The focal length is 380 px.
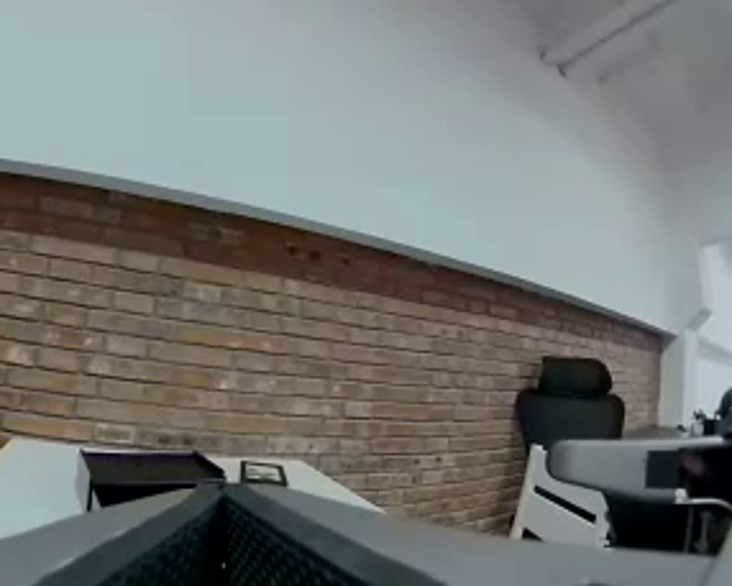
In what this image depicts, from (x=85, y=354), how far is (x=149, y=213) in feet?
1.377

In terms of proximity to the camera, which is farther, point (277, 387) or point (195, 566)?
point (277, 387)

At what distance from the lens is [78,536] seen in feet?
0.194

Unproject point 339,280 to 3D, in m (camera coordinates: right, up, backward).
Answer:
(-0.082, 0.040, -1.230)

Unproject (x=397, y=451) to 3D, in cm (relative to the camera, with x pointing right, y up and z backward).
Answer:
(12.5, -52.4, -129.5)

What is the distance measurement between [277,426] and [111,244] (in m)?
0.690

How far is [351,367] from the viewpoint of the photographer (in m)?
1.221

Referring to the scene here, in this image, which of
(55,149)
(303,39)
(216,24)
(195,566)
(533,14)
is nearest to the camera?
(195,566)

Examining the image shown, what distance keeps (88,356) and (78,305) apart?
136mm

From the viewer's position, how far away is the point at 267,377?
3.455 ft

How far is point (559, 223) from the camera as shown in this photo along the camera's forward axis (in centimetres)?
182.2

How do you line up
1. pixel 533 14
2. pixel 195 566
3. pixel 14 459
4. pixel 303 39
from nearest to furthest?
1. pixel 195 566
2. pixel 14 459
3. pixel 303 39
4. pixel 533 14

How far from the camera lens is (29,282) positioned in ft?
2.285

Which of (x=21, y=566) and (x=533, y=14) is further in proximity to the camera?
(x=533, y=14)

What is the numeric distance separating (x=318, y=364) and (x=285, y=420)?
19.4 centimetres

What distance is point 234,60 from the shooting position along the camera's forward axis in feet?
3.167

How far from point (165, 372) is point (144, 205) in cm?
46.1

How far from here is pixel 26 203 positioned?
70.5cm

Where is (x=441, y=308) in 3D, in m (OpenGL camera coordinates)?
(0.274, -0.055, -1.475)

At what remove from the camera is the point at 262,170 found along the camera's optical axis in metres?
0.971

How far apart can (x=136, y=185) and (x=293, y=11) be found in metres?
0.831

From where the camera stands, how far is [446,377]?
1.453m

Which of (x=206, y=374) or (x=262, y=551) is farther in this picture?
(x=206, y=374)
